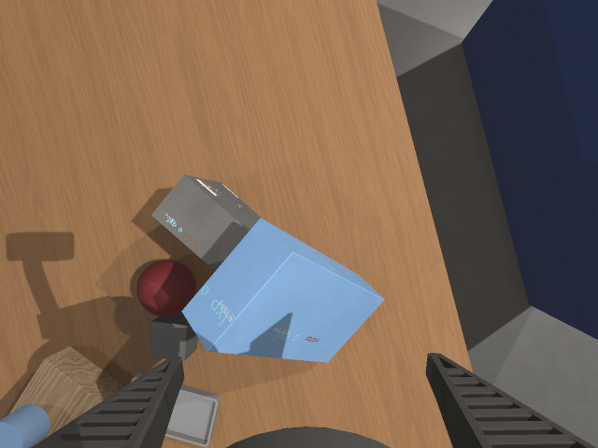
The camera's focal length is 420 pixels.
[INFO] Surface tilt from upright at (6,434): 90°
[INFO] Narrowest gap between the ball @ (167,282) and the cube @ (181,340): 5 millimeters
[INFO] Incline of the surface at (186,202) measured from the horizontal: 0°
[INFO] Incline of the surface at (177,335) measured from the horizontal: 0°
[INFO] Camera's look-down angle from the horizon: 84°
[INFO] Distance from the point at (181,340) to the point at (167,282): 63 millimeters
